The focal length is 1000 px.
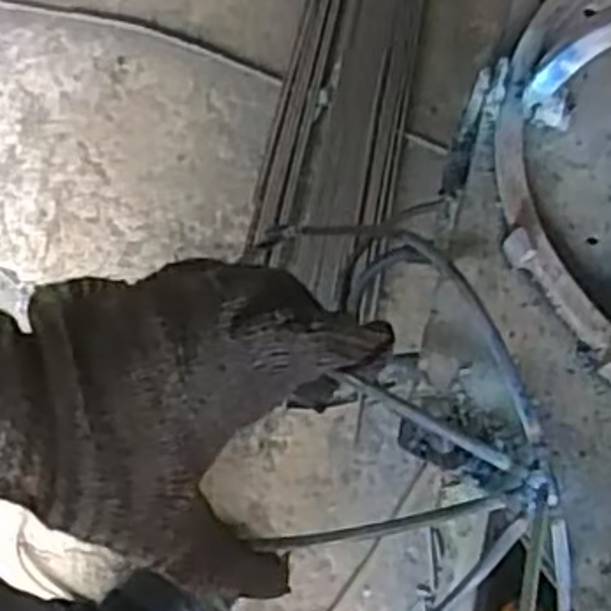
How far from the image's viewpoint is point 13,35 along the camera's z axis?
1.448 m

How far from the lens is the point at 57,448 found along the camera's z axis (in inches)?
14.57

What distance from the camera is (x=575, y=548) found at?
0.358 metres

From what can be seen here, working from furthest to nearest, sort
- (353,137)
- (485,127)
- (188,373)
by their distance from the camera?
(353,137)
(485,127)
(188,373)

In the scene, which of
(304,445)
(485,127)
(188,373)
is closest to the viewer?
(188,373)

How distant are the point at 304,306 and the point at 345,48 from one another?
110.3 cm

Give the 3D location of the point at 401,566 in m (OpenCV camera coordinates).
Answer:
(0.114, 0.311, 1.175)

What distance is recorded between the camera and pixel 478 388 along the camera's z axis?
1.251ft

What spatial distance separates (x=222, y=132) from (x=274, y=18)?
195 millimetres

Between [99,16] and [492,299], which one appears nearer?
[492,299]

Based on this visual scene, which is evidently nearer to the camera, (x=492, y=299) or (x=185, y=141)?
(x=492, y=299)

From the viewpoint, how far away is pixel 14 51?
1445 millimetres

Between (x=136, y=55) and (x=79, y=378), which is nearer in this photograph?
(x=79, y=378)

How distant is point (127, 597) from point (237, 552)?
802 mm

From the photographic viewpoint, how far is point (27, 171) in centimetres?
138.9

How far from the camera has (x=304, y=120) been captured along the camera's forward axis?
139.1 cm

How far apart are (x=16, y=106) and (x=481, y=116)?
112.8cm

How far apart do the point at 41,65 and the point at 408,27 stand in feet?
1.684

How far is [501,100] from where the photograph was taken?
409mm

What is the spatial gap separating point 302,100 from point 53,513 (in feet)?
3.538

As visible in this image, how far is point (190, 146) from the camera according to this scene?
1386mm

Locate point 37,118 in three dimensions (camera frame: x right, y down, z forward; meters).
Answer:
(-0.360, -0.252, 1.412)

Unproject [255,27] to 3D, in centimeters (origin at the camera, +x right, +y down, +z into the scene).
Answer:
(-6.9, -39.5, 145.7)
